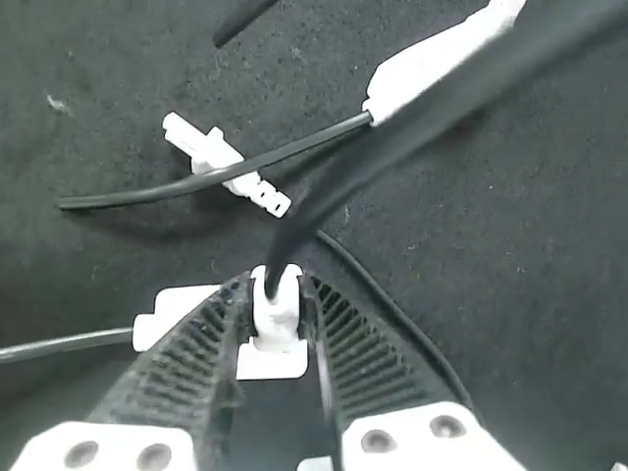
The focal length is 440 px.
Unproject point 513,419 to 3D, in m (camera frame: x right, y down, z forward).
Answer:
(0.076, 0.071, 0.167)

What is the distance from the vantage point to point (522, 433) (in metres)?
0.166

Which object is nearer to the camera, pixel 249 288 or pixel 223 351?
pixel 223 351

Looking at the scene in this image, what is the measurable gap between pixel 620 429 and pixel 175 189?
19.0 cm

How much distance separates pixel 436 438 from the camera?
0.075 m

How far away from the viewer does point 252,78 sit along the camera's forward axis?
7.28 inches

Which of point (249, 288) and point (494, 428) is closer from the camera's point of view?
point (249, 288)

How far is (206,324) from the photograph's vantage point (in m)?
0.104

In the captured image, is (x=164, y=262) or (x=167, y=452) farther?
(x=164, y=262)

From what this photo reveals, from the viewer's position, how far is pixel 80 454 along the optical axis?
73 millimetres

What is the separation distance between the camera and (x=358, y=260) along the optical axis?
17.3cm

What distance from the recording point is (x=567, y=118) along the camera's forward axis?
199 millimetres

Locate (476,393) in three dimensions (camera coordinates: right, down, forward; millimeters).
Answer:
(62, 62, 167)

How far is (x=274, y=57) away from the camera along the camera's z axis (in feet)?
0.618

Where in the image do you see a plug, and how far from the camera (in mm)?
[276, 315], 121 mm

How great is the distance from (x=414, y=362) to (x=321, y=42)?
148mm

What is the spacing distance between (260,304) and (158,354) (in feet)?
0.110

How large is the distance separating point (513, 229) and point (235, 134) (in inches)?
4.72
